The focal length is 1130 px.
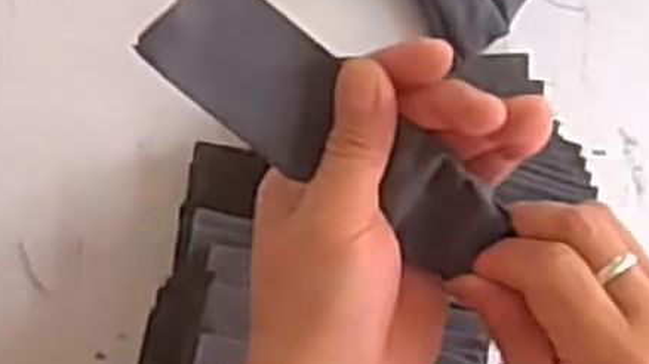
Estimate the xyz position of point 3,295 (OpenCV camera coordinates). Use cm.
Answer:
(-18.3, 6.5, 64.0)

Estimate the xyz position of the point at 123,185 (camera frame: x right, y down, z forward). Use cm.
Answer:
(-11.6, 0.2, 65.7)

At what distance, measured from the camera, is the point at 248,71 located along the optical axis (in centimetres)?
39.1

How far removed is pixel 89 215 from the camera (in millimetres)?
653

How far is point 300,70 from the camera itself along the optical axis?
1.294 feet

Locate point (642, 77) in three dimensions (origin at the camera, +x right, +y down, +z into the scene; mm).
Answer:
(195, -64, 701)

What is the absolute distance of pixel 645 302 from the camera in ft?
1.185

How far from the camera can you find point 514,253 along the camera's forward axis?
1.233ft

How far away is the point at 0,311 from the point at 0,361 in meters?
0.029

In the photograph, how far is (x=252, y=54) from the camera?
1.285 ft

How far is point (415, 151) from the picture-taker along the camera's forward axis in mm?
396

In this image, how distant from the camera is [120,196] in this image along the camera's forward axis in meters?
0.656

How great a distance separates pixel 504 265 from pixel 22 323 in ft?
1.159

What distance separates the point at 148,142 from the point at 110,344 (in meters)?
0.119

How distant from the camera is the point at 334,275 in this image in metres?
0.372

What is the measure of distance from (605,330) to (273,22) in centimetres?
15.2
